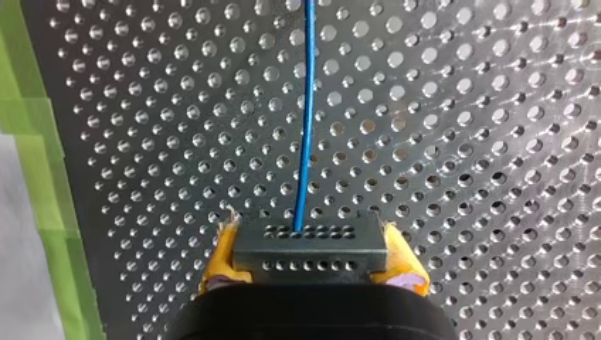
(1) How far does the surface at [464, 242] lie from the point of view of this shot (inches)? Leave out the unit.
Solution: 11.6
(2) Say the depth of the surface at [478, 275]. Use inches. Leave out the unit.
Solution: 11.9
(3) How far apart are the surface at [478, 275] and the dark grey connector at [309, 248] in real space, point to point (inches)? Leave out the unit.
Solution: 9.2
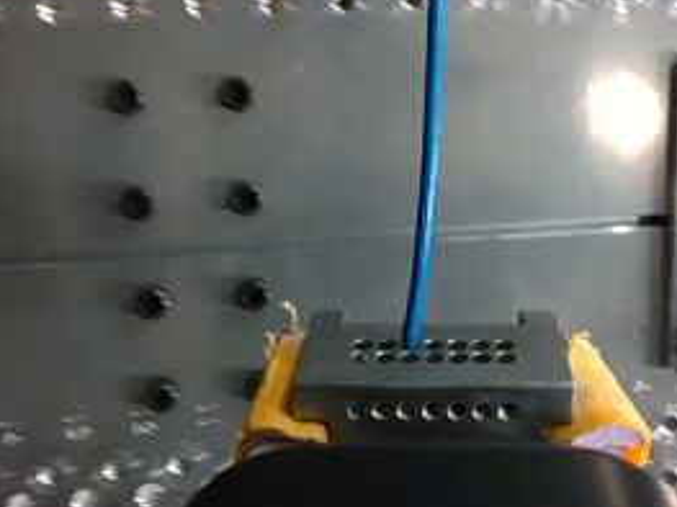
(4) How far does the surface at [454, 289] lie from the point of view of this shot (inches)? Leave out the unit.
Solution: 9.4
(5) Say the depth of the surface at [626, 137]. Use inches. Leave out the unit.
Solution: 9.0
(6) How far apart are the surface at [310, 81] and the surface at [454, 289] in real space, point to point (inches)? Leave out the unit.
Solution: 3.0
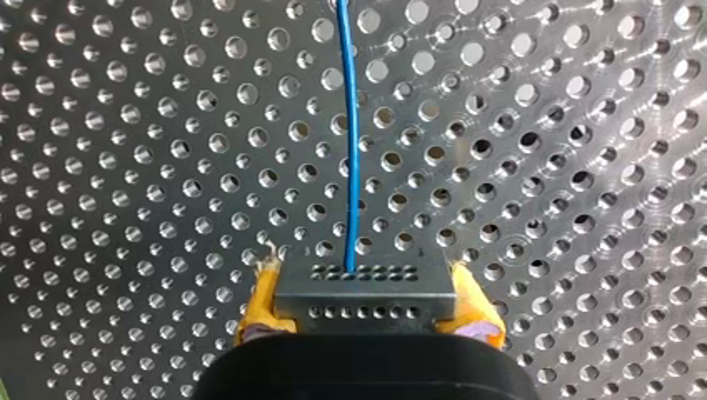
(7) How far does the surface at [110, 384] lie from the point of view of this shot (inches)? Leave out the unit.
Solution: 12.0
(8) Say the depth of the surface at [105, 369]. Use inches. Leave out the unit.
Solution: 11.9
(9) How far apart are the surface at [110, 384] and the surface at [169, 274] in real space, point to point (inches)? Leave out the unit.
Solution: 3.7
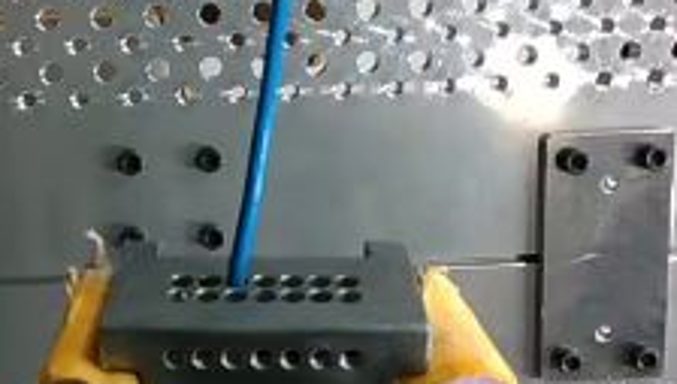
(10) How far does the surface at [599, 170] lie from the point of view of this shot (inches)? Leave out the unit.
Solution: 14.3
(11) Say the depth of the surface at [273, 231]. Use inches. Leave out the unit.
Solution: 14.0
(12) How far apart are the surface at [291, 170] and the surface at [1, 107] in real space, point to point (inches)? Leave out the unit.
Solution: 4.4
